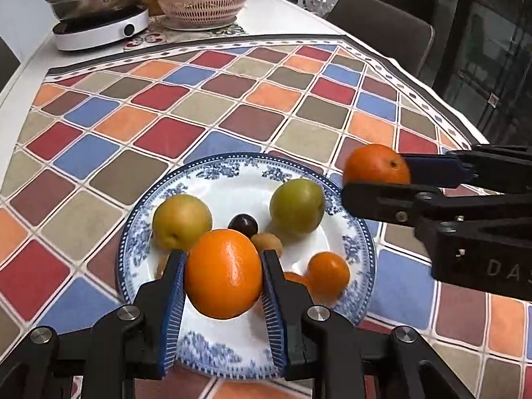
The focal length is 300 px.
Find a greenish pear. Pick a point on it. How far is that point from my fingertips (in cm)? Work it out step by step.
Where the fingertips would meet: pixel (222, 260), depth ≈ 13.1 cm
Greenish pear: pixel (296, 206), depth ≈ 23.1 cm
Ahead = object depth - fingertip depth = 23.1 - 13.1 = 10.0 cm
Right of the fingertips ≈ 5.9 cm
Down from the fingertips ≈ -1.6 cm
Distance = sqrt(ahead^2 + right^2 + down^2) = sqrt(10.0^2 + 5.9^2 + (-1.6)^2) = 11.7 cm
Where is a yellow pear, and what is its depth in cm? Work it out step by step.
Pixel: (181, 221)
Edge pixels: (156, 245), (201, 200)
Apparent size = sqrt((201 - 156)^2 + (245 - 200)^2) = 64 px
Actual size ≈ 5.1 cm
Distance from the camera = focal length * actual size / apparent size = 300 * 5.1 / 64 = 23.9 cm
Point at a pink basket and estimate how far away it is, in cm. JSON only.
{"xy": [201, 9], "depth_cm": 57.4}
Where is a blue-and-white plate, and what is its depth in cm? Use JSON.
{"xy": [363, 247], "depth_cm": 23.3}
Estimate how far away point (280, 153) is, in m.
0.335
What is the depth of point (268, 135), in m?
0.359
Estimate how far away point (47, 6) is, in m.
1.317
